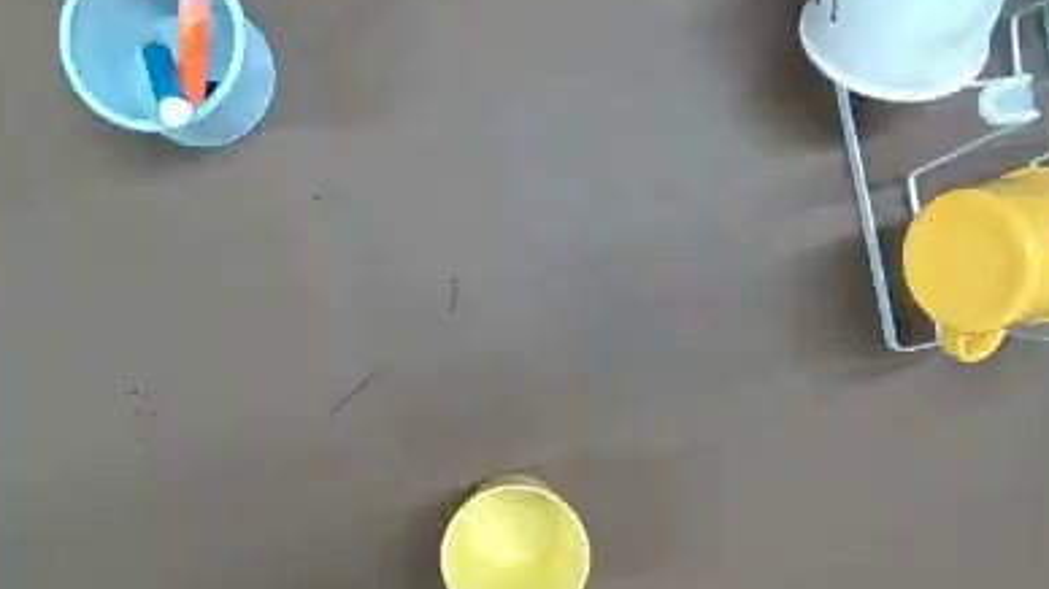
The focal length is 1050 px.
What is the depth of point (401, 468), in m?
0.615
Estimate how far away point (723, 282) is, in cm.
61.3
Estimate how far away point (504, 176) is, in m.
0.608
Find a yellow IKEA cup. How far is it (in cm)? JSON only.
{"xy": [1007, 252], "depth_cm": 45.1}
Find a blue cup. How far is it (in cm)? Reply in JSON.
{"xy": [120, 9], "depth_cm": 53.4}
